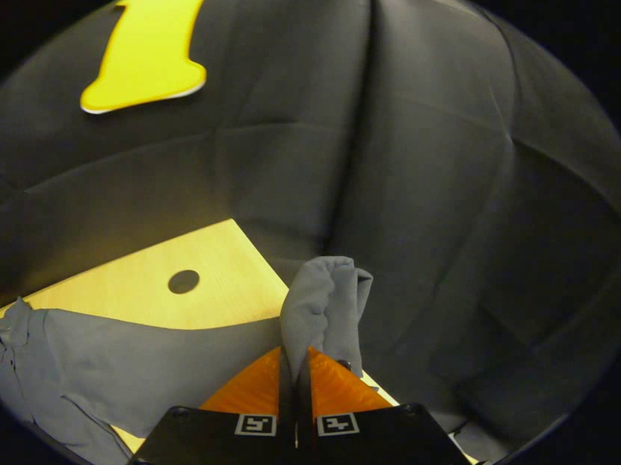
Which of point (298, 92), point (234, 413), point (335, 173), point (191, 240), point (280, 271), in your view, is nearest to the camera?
point (234, 413)

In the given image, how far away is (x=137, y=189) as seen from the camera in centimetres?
27.8

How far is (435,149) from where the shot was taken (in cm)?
33.5

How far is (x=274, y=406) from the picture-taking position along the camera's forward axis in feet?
0.240

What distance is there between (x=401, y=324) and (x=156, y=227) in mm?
538

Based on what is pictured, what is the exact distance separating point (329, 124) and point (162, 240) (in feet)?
1.229

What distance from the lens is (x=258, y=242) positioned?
1.593 ft

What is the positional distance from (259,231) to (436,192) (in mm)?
341

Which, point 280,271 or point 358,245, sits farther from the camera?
point 280,271

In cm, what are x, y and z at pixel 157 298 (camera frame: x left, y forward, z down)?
(21.6, 27.6, 10.3)

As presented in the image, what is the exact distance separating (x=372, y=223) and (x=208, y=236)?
29.3 centimetres

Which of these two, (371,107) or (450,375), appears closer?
(371,107)

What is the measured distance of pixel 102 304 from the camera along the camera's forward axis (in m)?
0.247

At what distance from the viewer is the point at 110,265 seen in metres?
0.313

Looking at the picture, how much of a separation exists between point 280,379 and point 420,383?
63.0 cm

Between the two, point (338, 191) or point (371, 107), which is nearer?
point (371, 107)

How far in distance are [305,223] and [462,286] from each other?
0.350 metres

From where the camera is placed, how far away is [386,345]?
49.7cm

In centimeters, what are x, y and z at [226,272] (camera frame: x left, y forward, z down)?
(12.3, 33.0, 6.5)

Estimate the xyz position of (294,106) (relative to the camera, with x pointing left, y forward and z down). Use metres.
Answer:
(0.020, 0.335, -0.231)

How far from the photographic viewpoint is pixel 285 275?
0.531 m

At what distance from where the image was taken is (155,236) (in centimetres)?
35.1

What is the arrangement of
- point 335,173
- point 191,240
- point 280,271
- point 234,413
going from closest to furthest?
point 234,413 → point 191,240 → point 335,173 → point 280,271
